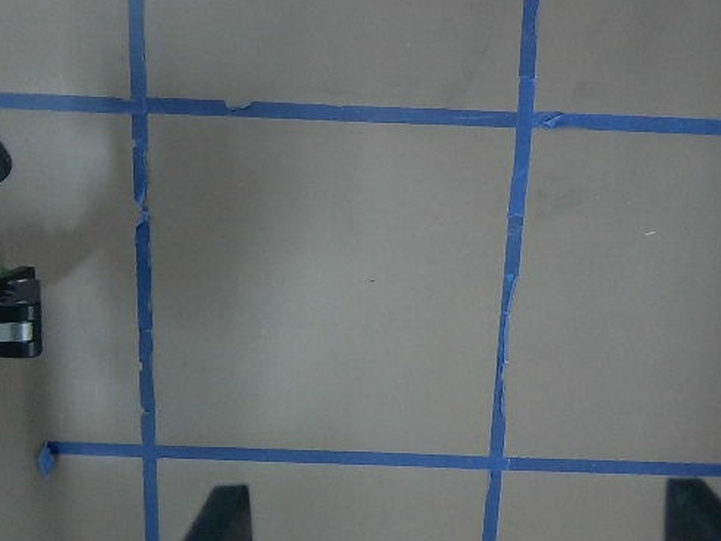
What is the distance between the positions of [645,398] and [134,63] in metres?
0.404

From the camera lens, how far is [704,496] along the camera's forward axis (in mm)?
132

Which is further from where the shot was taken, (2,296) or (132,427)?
(132,427)

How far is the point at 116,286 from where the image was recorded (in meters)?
0.464

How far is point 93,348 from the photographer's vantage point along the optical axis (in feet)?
1.558

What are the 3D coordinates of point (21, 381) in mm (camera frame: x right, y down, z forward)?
(-232, 76, 482)

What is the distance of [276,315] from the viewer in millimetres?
463

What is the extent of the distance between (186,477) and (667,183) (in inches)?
15.13

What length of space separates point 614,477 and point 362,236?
24.8cm

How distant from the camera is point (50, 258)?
46.2 centimetres

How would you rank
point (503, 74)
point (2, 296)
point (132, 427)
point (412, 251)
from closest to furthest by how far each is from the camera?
point (2, 296), point (503, 74), point (412, 251), point (132, 427)

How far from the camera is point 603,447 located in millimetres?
473

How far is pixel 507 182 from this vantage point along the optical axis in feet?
1.429

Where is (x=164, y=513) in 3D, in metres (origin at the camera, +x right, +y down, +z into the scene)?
(-0.139, 0.174, 0.500)

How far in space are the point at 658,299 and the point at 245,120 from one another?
0.973 feet

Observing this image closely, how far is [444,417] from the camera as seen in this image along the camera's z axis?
474 millimetres

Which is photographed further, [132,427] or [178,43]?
[132,427]

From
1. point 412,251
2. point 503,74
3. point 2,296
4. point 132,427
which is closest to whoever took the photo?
point 2,296

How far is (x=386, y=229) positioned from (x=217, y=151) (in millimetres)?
119

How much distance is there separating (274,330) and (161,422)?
0.104 m

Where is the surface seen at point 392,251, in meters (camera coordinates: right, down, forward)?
(0.021, -0.013, 0.450)

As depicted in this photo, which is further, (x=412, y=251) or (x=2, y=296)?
(x=412, y=251)

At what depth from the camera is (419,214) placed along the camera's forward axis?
0.443 meters
